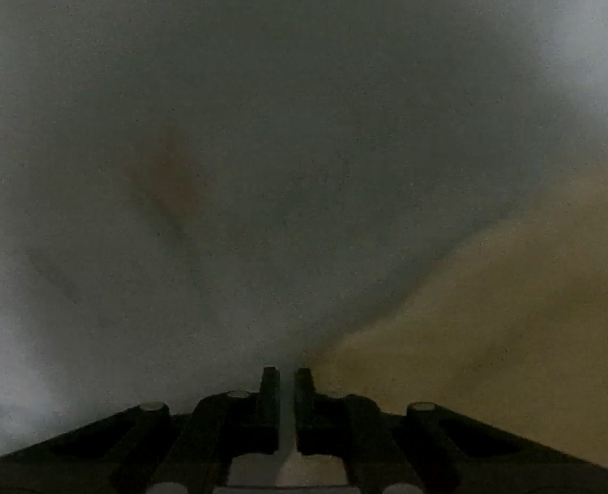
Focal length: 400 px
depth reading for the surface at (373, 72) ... 221 millimetres
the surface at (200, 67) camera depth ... 220 millimetres
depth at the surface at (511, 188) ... 257 millimetres
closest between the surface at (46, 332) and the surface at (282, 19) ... the surface at (282, 19)
